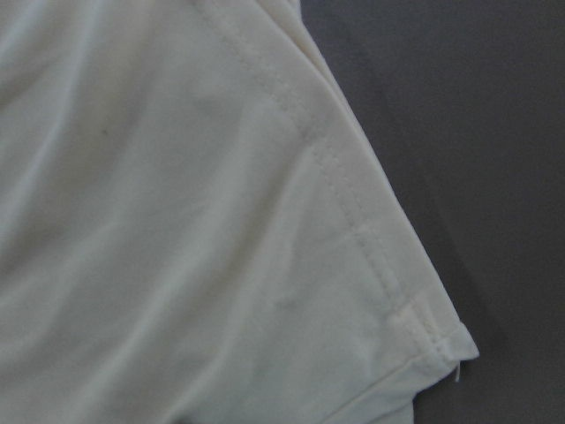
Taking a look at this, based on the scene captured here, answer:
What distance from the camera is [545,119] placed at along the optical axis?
15.4 cm

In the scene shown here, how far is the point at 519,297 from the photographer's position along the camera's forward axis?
0.496 feet

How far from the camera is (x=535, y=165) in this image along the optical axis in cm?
15.3

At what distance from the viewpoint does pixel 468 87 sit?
15.4cm

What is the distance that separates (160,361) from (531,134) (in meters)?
0.160

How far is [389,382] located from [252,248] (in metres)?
0.067

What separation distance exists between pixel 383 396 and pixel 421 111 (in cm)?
10.4

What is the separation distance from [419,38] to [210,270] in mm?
117

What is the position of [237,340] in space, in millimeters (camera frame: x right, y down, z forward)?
(-16, 45, 143)

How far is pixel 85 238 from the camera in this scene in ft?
0.479

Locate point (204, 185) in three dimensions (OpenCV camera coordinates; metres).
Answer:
(-0.028, -0.009, 0.147)

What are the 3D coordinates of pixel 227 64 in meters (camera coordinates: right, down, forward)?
(-0.020, -0.052, 0.146)

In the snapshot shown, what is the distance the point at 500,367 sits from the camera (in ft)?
0.493

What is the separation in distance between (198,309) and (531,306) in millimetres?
123

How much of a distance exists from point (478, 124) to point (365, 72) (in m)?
0.046

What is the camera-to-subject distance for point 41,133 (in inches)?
5.72

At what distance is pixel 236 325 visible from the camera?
0.143 metres

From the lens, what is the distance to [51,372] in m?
0.145
